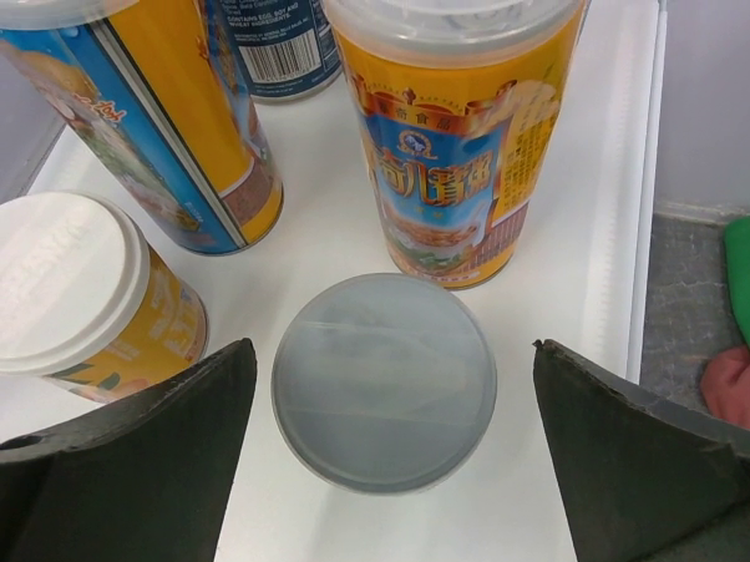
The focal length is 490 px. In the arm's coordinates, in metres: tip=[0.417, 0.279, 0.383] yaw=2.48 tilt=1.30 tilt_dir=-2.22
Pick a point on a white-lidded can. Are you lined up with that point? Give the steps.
White-lidded can: at (97, 320)
Where the gripper would land if lowered straight down: (400, 401)
Gap right in the picture ≈ -0.095 m
Gap up in the picture ≈ 0.012 m
Picture right, in the arm's axes = (cos(yaw), sin(yaw)) = (cos(2.48), sin(2.48)) = (-0.789, 0.614)
Picture up, in the arm's axes = (-sin(yaw), cos(yaw)) = (-0.614, -0.789)
Move = gap right × picture right + gap up × picture up = -0.095 × (-0.789, 0.614) + 0.012 × (-0.614, -0.789) = (0.068, -0.068) m
Target = tip + move = (0.417, 0.279) + (0.068, -0.068) = (0.485, 0.211) m
Length of the move = √(0.068² + (-0.068)²) = 0.096 m
Lined up (within 0.02 m)? 0.096 ≥ 0.02, so no
